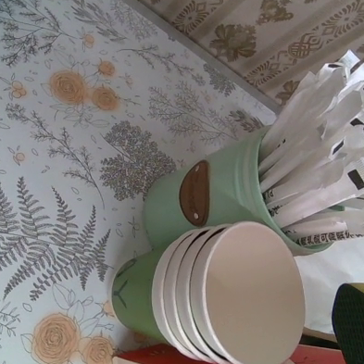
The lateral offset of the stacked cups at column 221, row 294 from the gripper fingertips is 46 mm to the right.
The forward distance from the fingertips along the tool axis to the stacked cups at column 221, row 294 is 111 mm.
